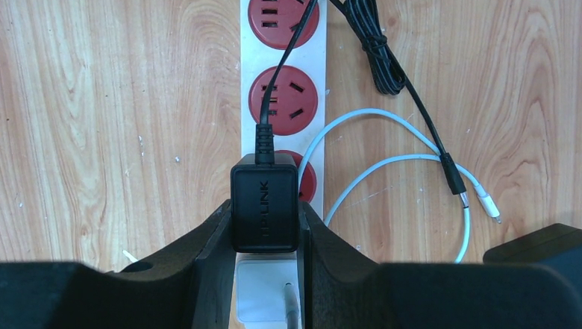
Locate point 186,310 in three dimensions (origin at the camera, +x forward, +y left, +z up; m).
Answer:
(0.065, 0.022, -0.030)

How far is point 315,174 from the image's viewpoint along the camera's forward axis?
0.18 metres

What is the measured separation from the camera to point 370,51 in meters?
0.18

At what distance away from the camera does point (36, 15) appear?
18.2 centimetres

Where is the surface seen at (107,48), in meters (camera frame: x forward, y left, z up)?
(0.188, 0.110, 0.070)

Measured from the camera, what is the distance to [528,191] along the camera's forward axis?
0.726 feet

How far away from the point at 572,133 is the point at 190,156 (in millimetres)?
252

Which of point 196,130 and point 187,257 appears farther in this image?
point 196,130

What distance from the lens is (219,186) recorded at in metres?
0.20

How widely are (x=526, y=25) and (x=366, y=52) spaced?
0.363 feet

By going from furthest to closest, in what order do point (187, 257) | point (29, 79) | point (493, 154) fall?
point (493, 154) → point (29, 79) → point (187, 257)

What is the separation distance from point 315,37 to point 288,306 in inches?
5.25

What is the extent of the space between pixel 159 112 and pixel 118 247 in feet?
0.30

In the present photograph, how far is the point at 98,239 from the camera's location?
0.660ft

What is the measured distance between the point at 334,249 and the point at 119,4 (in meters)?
0.19

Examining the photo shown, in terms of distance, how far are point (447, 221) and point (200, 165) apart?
16.8 centimetres

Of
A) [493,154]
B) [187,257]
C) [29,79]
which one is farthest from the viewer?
[493,154]

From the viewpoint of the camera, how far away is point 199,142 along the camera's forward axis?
19.9 centimetres

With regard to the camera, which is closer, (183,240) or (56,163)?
(183,240)

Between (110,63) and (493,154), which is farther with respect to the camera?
(493,154)

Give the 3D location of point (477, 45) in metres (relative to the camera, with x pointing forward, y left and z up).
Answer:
(0.206, -0.118, 0.076)

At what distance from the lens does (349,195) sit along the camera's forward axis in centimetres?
21.2

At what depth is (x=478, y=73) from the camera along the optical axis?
0.21 m
